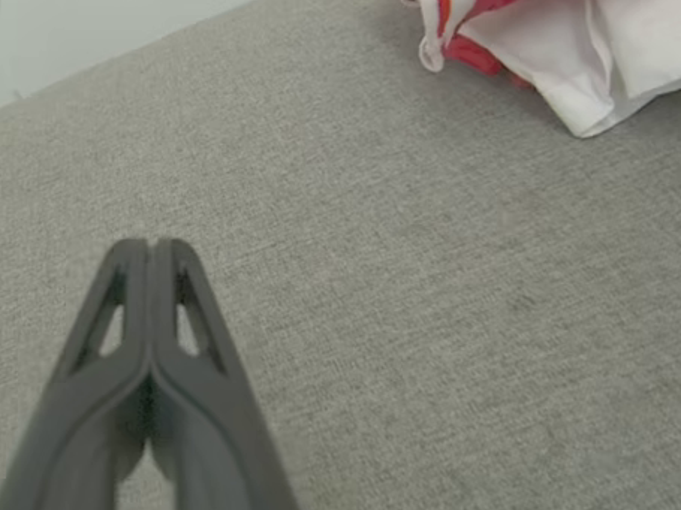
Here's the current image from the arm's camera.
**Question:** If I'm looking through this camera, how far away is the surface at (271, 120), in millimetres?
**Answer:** about 303 millimetres

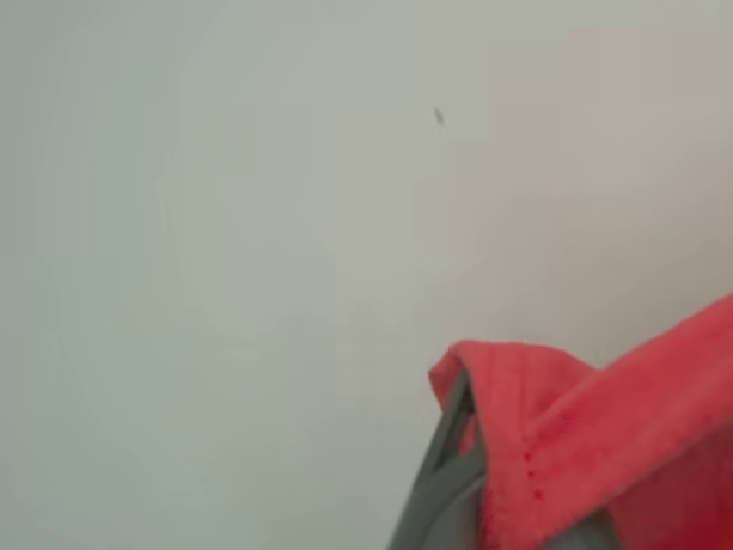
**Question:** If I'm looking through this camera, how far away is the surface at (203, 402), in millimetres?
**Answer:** about 421 millimetres

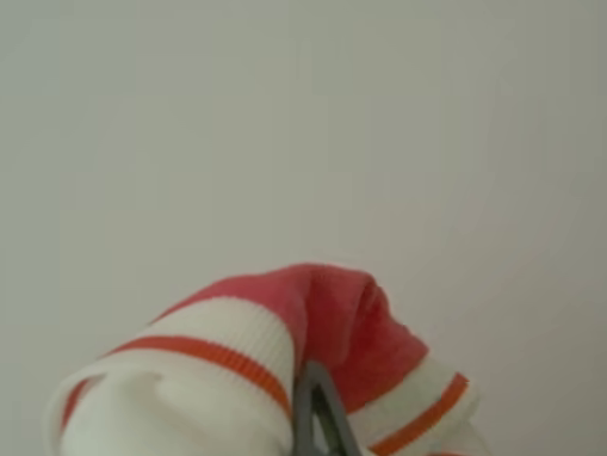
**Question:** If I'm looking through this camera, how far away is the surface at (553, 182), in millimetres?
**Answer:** about 319 millimetres

